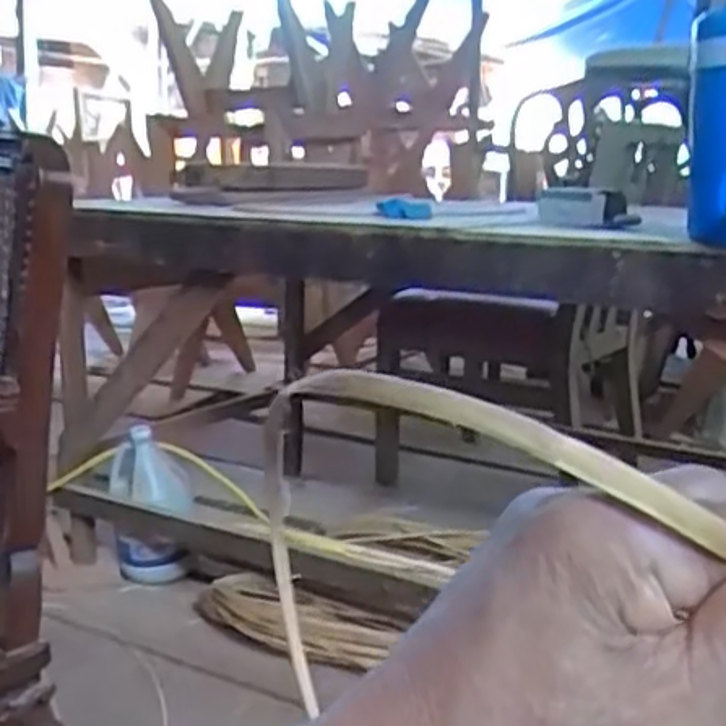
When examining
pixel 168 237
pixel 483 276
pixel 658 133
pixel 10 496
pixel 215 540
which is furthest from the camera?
pixel 658 133

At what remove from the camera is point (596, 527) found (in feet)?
0.64

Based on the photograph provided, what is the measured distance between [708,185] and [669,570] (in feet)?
3.56

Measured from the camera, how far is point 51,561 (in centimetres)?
204.6

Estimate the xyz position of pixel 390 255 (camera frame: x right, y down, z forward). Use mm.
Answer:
(42, -160, 1462)

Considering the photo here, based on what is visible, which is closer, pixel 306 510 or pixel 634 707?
pixel 634 707

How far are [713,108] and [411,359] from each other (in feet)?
5.36

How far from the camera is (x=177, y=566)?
1969 mm

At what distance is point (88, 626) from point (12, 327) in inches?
51.03

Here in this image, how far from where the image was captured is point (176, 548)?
1.95 meters

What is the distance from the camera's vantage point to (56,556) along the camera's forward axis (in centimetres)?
206.4

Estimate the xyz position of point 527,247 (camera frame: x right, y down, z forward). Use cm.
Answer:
(22.6, -15.8, 133.3)

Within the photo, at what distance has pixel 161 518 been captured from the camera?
6.313 ft

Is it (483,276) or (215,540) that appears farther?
(215,540)

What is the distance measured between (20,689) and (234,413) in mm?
1725

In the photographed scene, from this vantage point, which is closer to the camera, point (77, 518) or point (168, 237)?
point (168, 237)

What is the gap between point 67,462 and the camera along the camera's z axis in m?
1.98

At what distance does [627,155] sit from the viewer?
7.345 feet

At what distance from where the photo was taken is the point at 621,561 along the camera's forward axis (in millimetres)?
194

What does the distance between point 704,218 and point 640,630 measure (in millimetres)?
1091

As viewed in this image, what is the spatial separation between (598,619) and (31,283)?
789 mm

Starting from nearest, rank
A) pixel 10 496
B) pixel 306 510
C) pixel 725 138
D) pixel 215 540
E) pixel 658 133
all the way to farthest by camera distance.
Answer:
pixel 10 496 → pixel 725 138 → pixel 215 540 → pixel 658 133 → pixel 306 510

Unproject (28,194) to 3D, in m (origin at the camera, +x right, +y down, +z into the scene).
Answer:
(-0.286, -0.144, 0.852)
